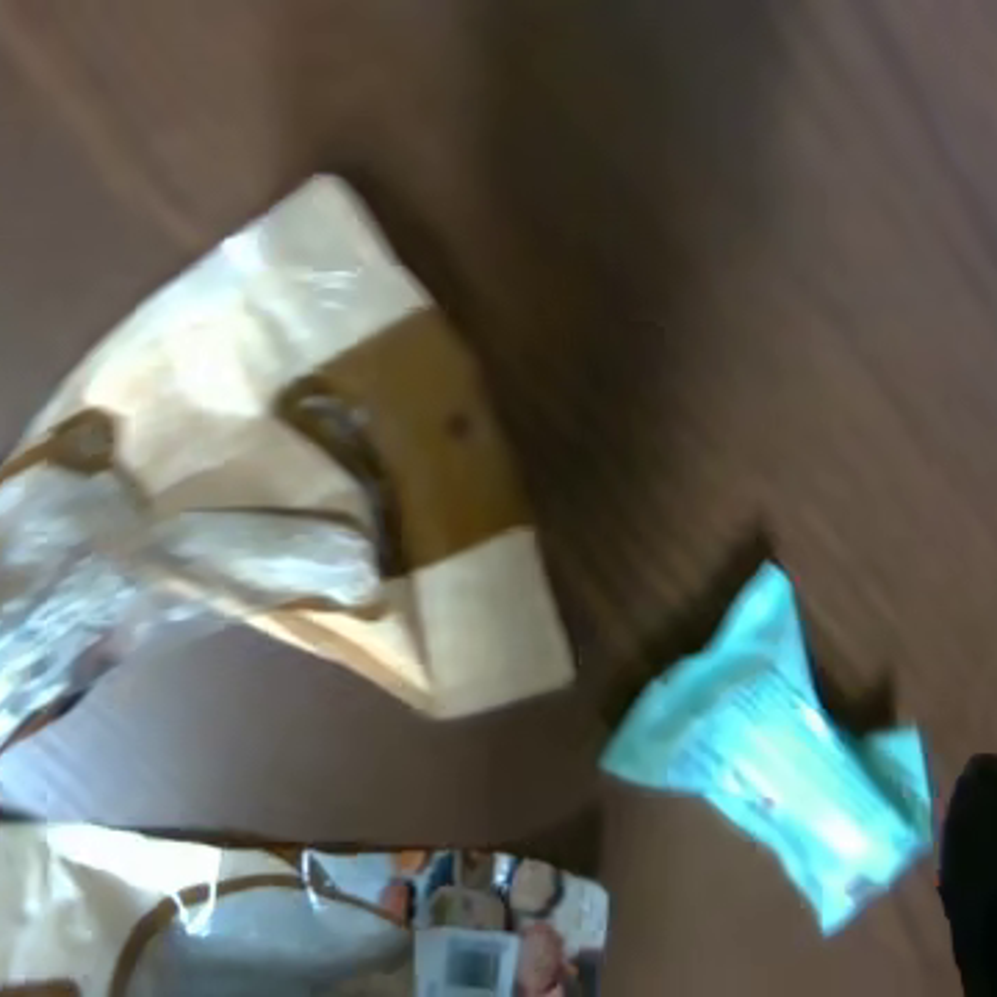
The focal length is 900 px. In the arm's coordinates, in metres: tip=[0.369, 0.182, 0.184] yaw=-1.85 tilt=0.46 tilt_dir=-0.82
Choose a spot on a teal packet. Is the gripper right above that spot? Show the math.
Teal packet: at (729, 738)
Spot straight below the gripper: (265, 595)
Gap right in the picture ≈ 0.149 m
Gap up in the picture ≈ -0.053 m
Picture right, in the arm's axes = (cos(yaw), sin(yaw)) = (cos(-1.85), sin(-1.85)) = (-0.276, -0.961)
Picture up, in the arm's axes = (-sin(yaw), cos(yaw)) = (0.961, -0.276)
Move = gap right · picture right + gap up · picture up = 0.149 · (-0.276, -0.961) + (-0.053) · (0.961, -0.276) = (-0.092, -0.129) m
New position = tip + move = (0.369, 0.182) + (-0.092, -0.129) = (0.277, 0.053) m
Distance to move = √((-0.092)² + (-0.129)²) = 0.158 m
Lined up (within 0.02 m)? 0.158 ≥ 0.02, so no
